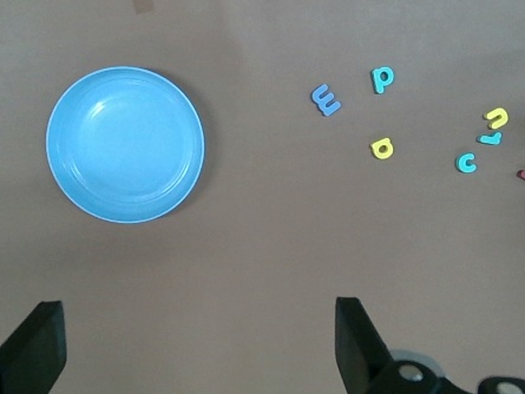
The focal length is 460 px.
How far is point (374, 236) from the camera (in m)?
0.61
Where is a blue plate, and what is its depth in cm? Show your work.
Location: (124, 129)
Edge pixels: (46, 145), (203, 145)
Size in pixels = 203 - 46 = 157 px
Real size ≈ 19.7 cm
Distance from the camera = focal length × real size / size in pixels = 460 × 19.7 / 157 = 57.7 cm
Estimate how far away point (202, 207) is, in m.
0.60
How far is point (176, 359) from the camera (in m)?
0.63
